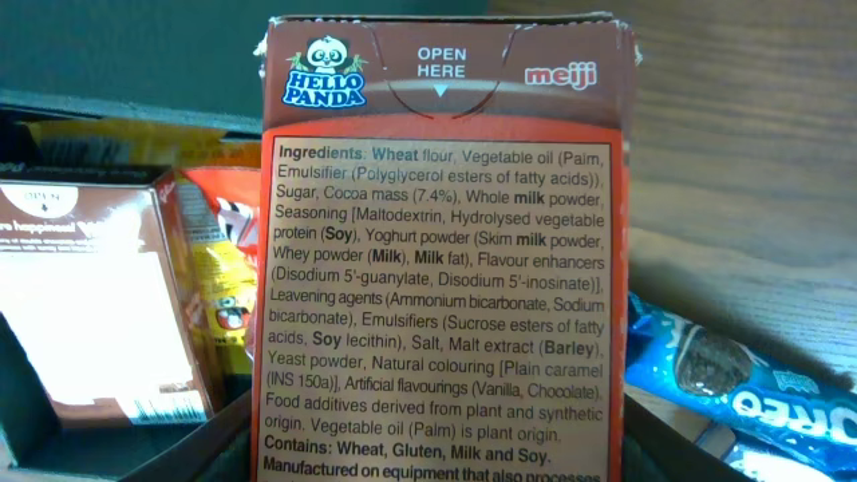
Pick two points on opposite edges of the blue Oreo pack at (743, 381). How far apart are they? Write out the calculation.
Physical span ≈ 3.9 cm
Edges: (724, 424), (756, 354)
Apparent span = √((756 − 724)² + (424 − 354)²) = 77 px
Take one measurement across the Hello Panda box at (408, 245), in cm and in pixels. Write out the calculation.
Physical span ≈ 5.5 cm
Edges: (260, 243), (626, 250)
Apparent span = √((626 − 260)² + (250 − 243)²) = 366 px
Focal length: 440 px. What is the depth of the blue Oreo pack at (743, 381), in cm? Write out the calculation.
Depth = focal length × physical span ÷ apparent span = 440 × 3.9 ÷ 77 = 22.3 cm
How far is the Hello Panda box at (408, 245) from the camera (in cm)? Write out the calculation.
Depth = focal length × physical span ÷ apparent span = 440 × 5.5 ÷ 366 = 6.6 cm
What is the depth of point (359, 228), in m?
0.07
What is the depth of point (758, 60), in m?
0.19
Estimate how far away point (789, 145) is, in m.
0.21
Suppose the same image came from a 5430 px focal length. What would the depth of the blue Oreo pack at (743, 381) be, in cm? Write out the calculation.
Depth = focal length × physical span ÷ apparent span = 5430 × 3.9 ÷ 77 = 275.0 cm
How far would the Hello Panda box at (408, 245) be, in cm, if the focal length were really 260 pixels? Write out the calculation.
Depth = focal length × physical span ÷ apparent span = 260 × 5.5 ÷ 366 = 3.9 cm
